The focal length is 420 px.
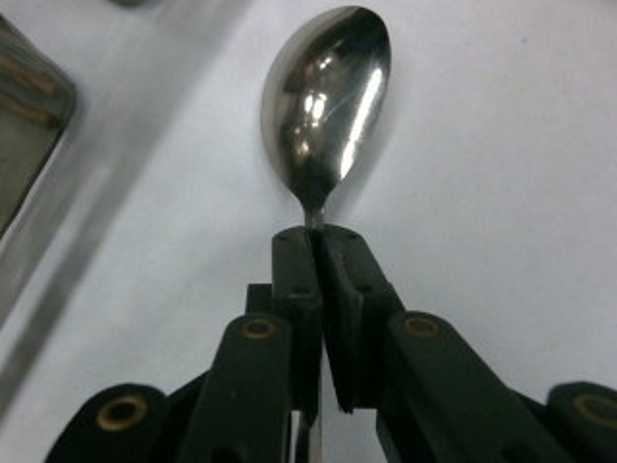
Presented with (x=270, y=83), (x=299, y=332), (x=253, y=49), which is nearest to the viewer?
(x=299, y=332)

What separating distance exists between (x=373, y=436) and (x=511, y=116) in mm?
95

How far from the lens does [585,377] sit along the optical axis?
0.376 feet

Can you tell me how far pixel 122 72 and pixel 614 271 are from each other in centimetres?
14.6

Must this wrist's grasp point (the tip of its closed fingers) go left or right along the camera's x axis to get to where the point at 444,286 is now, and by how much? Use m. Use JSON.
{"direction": "right", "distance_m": 0.035}

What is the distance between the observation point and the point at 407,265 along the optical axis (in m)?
0.12

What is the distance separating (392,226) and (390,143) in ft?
0.08

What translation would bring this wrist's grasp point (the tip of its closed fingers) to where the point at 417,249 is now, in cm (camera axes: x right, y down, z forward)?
(2.8, -0.3, 0.2)

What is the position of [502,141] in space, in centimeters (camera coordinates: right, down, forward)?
(5.3, -2.5, 11.9)

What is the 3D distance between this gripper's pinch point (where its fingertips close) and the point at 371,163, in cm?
3.1

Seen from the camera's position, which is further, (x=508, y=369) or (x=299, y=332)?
(x=508, y=369)

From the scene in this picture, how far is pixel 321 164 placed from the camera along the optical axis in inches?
3.67

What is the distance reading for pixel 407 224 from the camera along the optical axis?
4.57 inches

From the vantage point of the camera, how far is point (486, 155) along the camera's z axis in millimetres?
119

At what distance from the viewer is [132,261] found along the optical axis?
0.11 metres

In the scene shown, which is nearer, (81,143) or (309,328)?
(309,328)

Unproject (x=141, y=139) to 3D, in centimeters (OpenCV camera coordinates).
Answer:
(-4.7, -2.6, 11.4)

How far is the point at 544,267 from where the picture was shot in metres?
0.12

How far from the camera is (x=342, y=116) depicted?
0.305 ft

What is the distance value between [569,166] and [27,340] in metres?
0.16

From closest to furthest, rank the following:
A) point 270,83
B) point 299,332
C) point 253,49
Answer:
point 299,332 → point 270,83 → point 253,49

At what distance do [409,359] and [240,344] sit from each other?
25mm

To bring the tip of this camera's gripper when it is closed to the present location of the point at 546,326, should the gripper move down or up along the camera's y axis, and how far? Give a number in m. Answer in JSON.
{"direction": "down", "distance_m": 0.018}

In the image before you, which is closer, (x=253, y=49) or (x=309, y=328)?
(x=309, y=328)

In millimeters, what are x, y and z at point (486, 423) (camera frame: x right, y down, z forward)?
(21, 22, 50)

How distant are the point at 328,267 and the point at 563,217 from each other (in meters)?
0.07

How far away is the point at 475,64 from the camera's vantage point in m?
0.12
